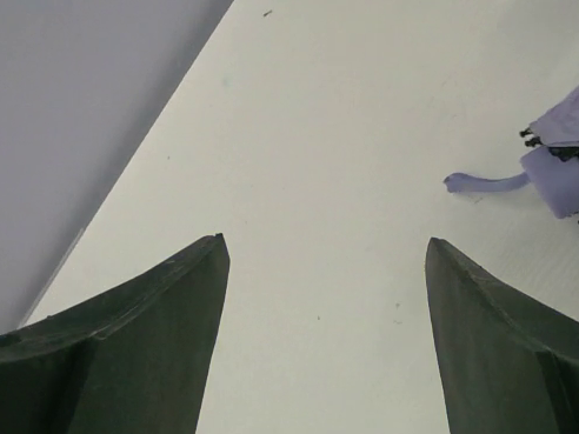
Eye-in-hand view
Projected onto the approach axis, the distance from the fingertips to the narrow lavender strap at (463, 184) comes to 0.144 metres.
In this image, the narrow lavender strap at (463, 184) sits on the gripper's right.
